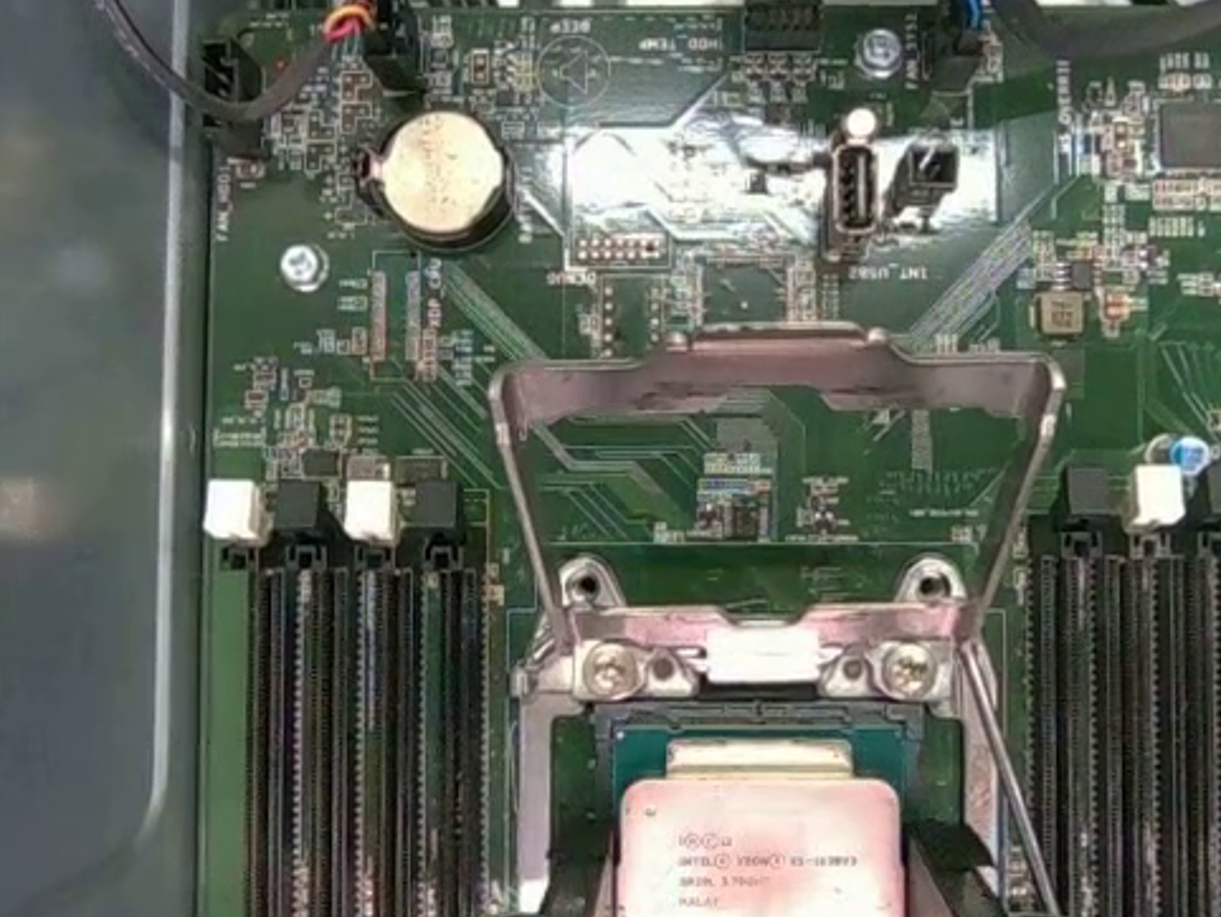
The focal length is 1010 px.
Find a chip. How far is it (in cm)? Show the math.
Position in the image: (1194, 130)
Edge pixels: (1194, 102), (1194, 170)
Apparent span = 170 - 102 = 68 px
Physical span ≈ 1.1 cm
Distance = focal length * physical span / apparent span = 1010 * 1.1 / 68 = 16.3 cm
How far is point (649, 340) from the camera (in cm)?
16.5
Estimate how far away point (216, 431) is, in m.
0.164
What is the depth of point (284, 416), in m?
0.164
